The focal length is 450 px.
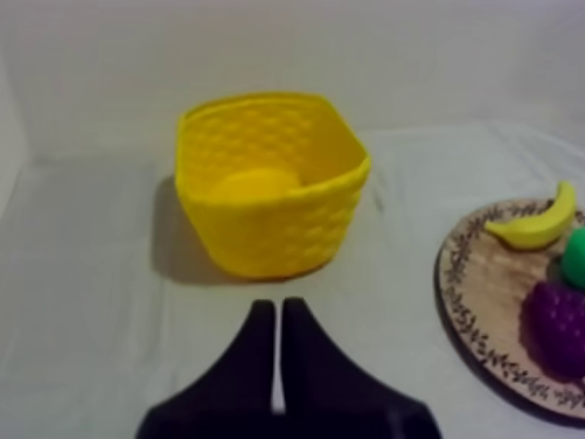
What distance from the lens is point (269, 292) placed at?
0.455 metres

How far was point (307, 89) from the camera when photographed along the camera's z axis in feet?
2.220

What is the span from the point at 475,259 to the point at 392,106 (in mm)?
333

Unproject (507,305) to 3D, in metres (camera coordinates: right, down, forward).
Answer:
(0.222, 0.087, 0.422)

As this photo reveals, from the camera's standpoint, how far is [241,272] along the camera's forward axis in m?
0.458

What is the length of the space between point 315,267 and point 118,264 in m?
0.224

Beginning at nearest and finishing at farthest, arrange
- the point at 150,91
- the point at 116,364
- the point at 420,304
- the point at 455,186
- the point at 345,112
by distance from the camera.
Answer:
the point at 116,364, the point at 420,304, the point at 455,186, the point at 150,91, the point at 345,112

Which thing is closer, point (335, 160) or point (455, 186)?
point (335, 160)

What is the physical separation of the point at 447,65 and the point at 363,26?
0.161 metres

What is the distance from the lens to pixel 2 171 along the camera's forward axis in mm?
573

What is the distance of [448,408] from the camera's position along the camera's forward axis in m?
0.341

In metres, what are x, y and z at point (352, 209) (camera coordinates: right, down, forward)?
(0.060, -0.010, 0.451)

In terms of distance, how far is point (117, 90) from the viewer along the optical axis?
2.074 feet

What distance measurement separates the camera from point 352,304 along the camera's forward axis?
1.441 ft

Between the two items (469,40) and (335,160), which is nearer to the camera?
(335,160)

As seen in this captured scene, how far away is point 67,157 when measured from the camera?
67.7cm

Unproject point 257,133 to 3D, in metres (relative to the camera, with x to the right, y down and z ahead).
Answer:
(-0.046, -0.114, 0.595)

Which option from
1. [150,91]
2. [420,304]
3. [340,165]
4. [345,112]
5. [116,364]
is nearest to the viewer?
[116,364]

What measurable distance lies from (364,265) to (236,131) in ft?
0.807

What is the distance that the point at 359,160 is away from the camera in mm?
454

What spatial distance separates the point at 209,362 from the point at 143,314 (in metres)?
0.095

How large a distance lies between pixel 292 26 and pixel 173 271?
38.8 centimetres

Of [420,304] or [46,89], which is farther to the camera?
[46,89]
